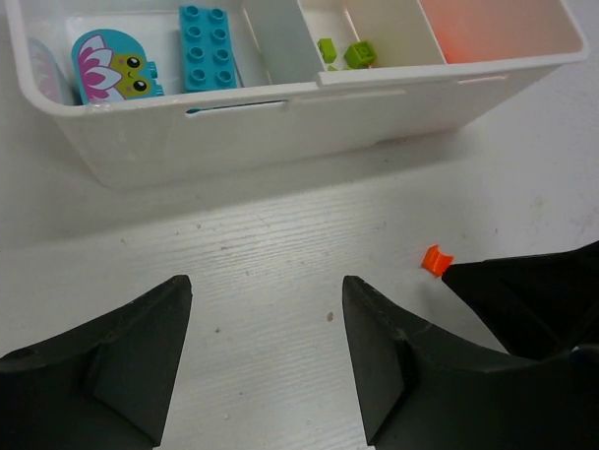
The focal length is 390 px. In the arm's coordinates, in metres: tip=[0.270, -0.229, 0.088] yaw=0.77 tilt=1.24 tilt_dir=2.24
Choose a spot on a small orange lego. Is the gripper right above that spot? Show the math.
Small orange lego: pixel (436, 261)
Where the gripper would land: (236, 315)
Error right in the picture ~ 0.139 m
Error up in the picture ~ 0.042 m
Picture right, in the arm's axes = (cos(yaw), sin(yaw)) = (cos(0.77), sin(0.77)) = (0.718, 0.696)
Picture up, in the arm's axes = (-sin(yaw), cos(yaw)) = (-0.696, 0.718)
Move = error right * picture right + error up * picture up = 0.139 * (0.718, 0.696) + 0.042 * (-0.696, 0.718) = (0.071, 0.127) m
New position = tip + move = (0.270, -0.229) + (0.071, 0.127) = (0.341, -0.102) m
Length of the move = sqrt(0.071**2 + 0.127**2) = 0.145 m
Lined up (within 0.02 m)? 0.145 >= 0.02, so no
